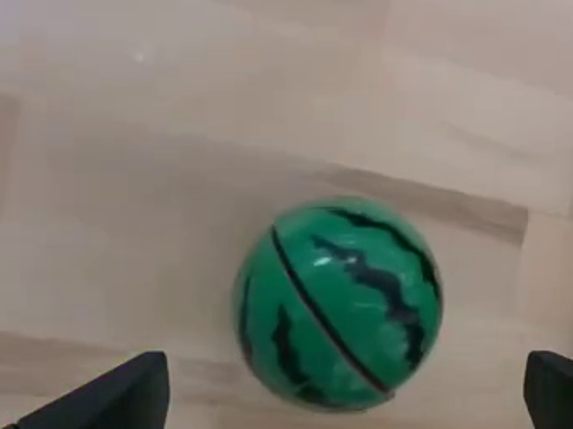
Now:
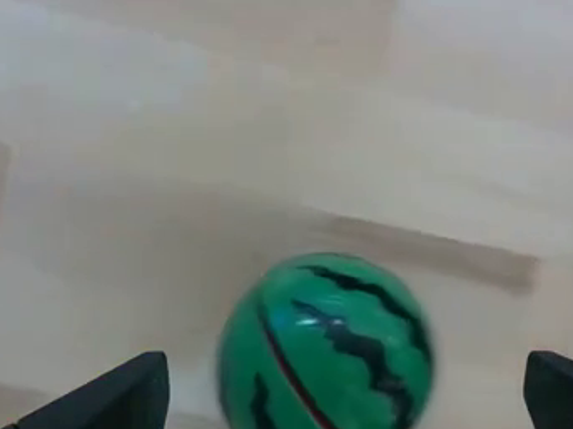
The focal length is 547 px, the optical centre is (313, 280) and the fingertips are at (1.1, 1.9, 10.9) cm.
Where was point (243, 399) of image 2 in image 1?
[265, 330]
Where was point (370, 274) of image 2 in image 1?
[381, 213]
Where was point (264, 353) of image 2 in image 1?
[286, 285]
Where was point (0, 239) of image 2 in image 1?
[12, 193]
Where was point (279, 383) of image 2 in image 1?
[302, 312]
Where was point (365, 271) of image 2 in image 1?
[376, 210]
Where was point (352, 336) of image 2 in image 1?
[369, 270]
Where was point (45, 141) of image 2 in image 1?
[54, 93]
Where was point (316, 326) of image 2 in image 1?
[334, 261]
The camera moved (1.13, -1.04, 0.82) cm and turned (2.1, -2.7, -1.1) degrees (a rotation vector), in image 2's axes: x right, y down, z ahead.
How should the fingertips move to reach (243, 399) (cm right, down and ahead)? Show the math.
In image 1: (265, 330)
Lens distortion: small
With the camera's turn undone = (265, 330) rotated by (-2.1, 2.7, 1.1) degrees = (290, 349)
Parallax in y = 349 - 399 = -50 px
Pixels from centre = 349 - 280 = 69 px
Depth = (focal length × move down - pixels from centre × move ahead) / parallax = (547 × (-1.04) - 69 × 0.82) / (-50) = (-568.88 - 56.58) / (-50) = -625.46 / (-50) = 12.5 cm
Right of the camera = (x - centre x) × depth / focal length = (243 - 313) × 12.5 / 547 = -1.6 cm
Down from the camera = (y - centre y) × depth / focal length = (399 - 280) × 12.5 / 547 = 2.7 cm
From the fingertips = (right, down, depth) - fingertips = (-1.6, 2.7, 12.5) - (1.1, 1.9, 10.9) = (-2.7, 0.8, 1.6) cm
Would the fingertips close on that exact spot? maybe
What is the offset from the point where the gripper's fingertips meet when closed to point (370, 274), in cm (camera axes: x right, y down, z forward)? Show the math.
In image 1: (381, 213)
Lens distortion: small
With the camera's turn undone = (381, 213) rotated by (-2.1, 2.7, 1.1) degrees = (408, 234)
Parallax in y = 234 - 274 = -40 px
Pixels from centre = 234 - 280 = -46 px
Depth = (focal length × move down - pixels from centre × move ahead) / parallax = (547 × (-1.04) - (-46) × 0.82) / (-40) = (-568.88 - (-37.72)) / (-40) = -531.16 / (-40) = 13.3 cm
Right of the camera = (x - centre x) × depth / focal length = (370 - 313) × 13.3 / 547 = 1.4 cm
Down from the camera = (y - centre y) × depth / focal length = (274 - 280) × 13.3 / 547 = -0.1 cm
From the fingertips = (right, down, depth) - fingertips = (1.4, -0.1, 13.3) - (1.1, 1.9, 10.9) = (0.3, -2.0, 2.4) cm
Would the fingertips close on that exact spot? no
